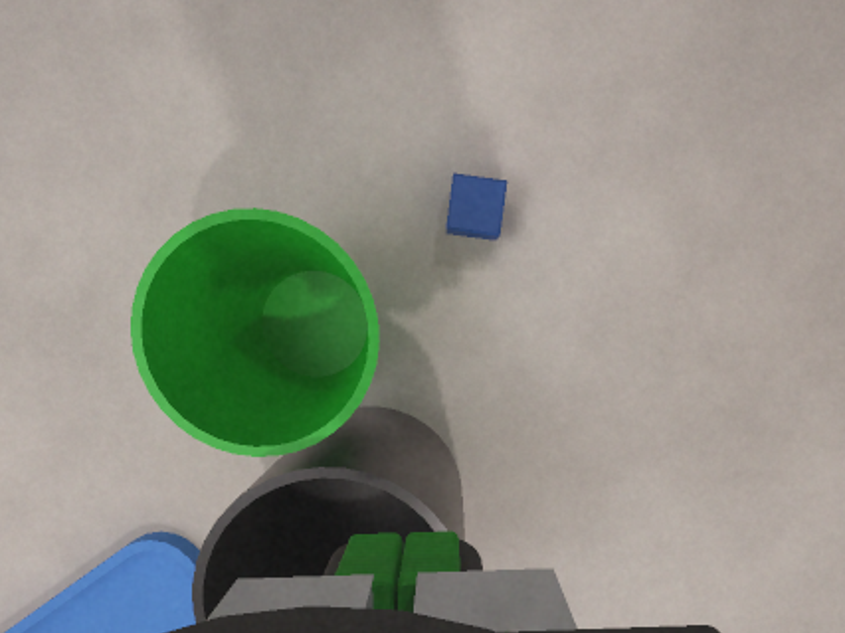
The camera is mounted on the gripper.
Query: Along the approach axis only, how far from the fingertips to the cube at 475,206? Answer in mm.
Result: 126 millimetres
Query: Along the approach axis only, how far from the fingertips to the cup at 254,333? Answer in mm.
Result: 135 millimetres
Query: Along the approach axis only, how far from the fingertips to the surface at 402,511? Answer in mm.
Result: 144 millimetres
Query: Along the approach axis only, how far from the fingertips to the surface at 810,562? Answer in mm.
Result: 147 millimetres
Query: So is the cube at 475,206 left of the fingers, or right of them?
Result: right
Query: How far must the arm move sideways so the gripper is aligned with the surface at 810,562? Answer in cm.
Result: right by 16.8 centimetres
